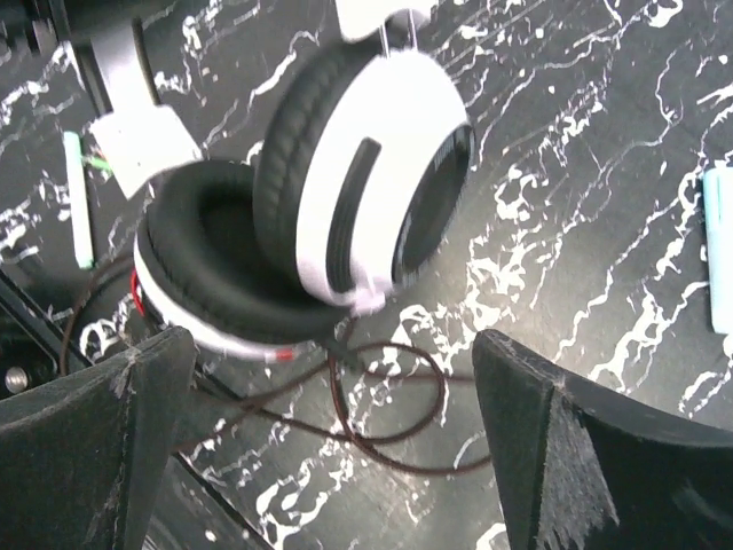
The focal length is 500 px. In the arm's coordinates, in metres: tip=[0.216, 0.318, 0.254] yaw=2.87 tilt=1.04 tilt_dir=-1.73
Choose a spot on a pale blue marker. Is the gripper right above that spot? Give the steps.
Pale blue marker: at (732, 315)
Spot straight below the gripper: (399, 350)
Gap right in the image ≈ 0.233 m
Gap up in the image ≈ 0.020 m
Image right, in the arm's axes = (cos(yaw), sin(yaw)) = (cos(2.87), sin(2.87)) = (-0.963, 0.268)
Image up, in the arm's axes = (-sin(yaw), cos(yaw)) = (-0.268, -0.963)
Move = gap right × image right + gap up × image up = 0.233 × (-0.963, 0.268) + 0.020 × (-0.268, -0.963) = (-0.230, 0.043) m
New position = tip + move = (0.216, 0.318) + (-0.230, 0.043) = (-0.014, 0.361) m
Distance to move = √((-0.230)² + 0.043²) = 0.234 m
Lined up (within 0.02 m)? 0.234 ≥ 0.02, so no
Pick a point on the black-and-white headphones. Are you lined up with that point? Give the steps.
Black-and-white headphones: at (280, 245)
Spot straight below the gripper: (399, 350)
Gap right in the image ≈ -0.021 m
Gap up in the image ≈ 0.032 m
Image right, in the arm's axes = (cos(yaw), sin(yaw)) = (cos(2.87), sin(2.87)) = (-0.963, 0.268)
Image up, in the arm's axes = (-sin(yaw), cos(yaw)) = (-0.268, -0.963)
Move = gap right × image right + gap up × image up = -0.021 × (-0.963, 0.268) + 0.032 × (-0.268, -0.963) = (0.012, -0.036) m
New position = tip + move = (0.216, 0.318) + (0.012, -0.036) = (0.228, 0.282) m
Distance to move = √(0.012² + (-0.036)²) = 0.038 m
Lined up (within 0.02 m)? 0.038 ≥ 0.02, so no
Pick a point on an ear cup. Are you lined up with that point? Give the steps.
Ear cup: at (212, 272)
Spot straight below the gripper: (399, 350)
Gap right in the image ≈ -0.051 m
Gap up in the image ≈ 0.026 m
Image right, in the arm's axes = (cos(yaw), sin(yaw)) = (cos(2.87), sin(2.87)) = (-0.963, 0.268)
Image up, in the arm's axes = (-sin(yaw), cos(yaw)) = (-0.268, -0.963)
Move = gap right × image right + gap up × image up = -0.051 × (-0.963, 0.268) + 0.026 × (-0.268, -0.963) = (0.042, -0.039) m
New position = tip + move = (0.216, 0.318) + (0.042, -0.039) = (0.258, 0.279) m
Distance to move = √(0.042² + (-0.039)²) = 0.057 m
Lined up (within 0.02 m)? 0.057 ≥ 0.02, so no
